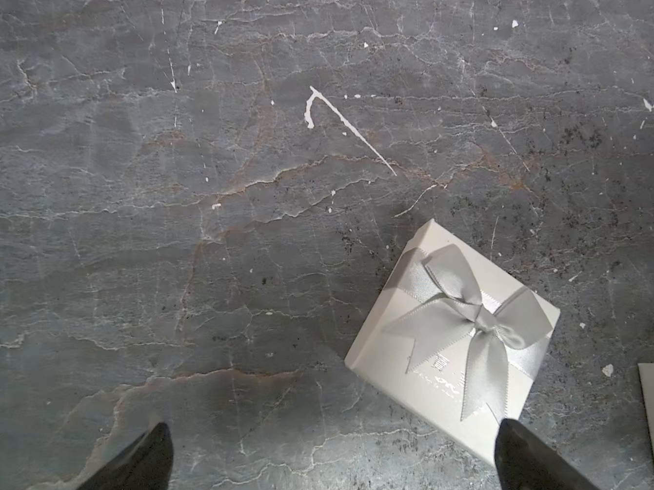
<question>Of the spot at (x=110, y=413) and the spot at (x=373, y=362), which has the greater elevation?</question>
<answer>spot at (x=373, y=362)</answer>
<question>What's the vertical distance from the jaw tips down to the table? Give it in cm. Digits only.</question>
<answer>6.9</answer>
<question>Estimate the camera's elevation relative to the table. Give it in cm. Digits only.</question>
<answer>17.1</answer>
